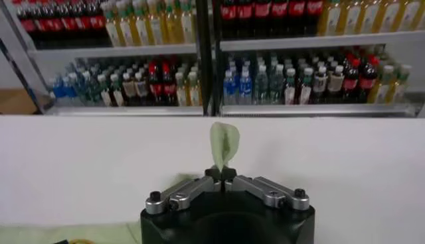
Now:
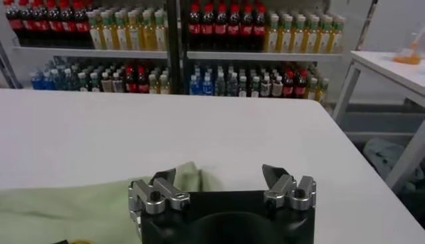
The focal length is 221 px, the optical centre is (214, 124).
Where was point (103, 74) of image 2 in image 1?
[124, 75]
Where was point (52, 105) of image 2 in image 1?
[30, 146]
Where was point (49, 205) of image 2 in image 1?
out of view
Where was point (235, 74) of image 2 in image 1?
[281, 67]
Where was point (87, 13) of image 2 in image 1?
[101, 5]
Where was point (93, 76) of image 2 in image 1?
[114, 78]
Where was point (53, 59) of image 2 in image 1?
[74, 61]
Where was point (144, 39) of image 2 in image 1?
[168, 31]
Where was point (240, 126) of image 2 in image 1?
[353, 193]
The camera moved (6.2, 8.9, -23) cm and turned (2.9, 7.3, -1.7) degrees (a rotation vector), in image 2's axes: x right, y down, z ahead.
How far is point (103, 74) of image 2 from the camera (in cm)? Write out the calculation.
Match in image 1: (124, 75)
Lens distortion: small
Corrected for the turn = (124, 75) rotated by (-2.9, -7.3, 1.7) degrees = (92, 81)
Shift in x = 92 - 103 = -11 px
Pixels from centre = 92 - 214 = -122 px
Depth = (focal length · move right - pixels from centre · move ahead) / shift = (221 · 6.2 - (-122) · (-23)) / (-11) = (1370.2 - 2806) / (-11) = -1435.8 / (-11) = 130.5 cm
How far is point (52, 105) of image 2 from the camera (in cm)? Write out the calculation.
Match in image 1: (30, 146)
Lens distortion: small
Corrected for the turn = (30, 146) rotated by (-2.9, -7.3, 1.7) degrees = (-26, 154)
Shift in x = -26 - 52 = -78 px
Pixels from centre = -26 - 214 = -240 px
Depth = (focal length · move right - pixels from centre · move ahead) / shift = (221 · 6.2 - (-240) · (-23)) / (-78) = (1370.2 - 5520) / (-78) = -4149.8 / (-78) = 53.2 cm
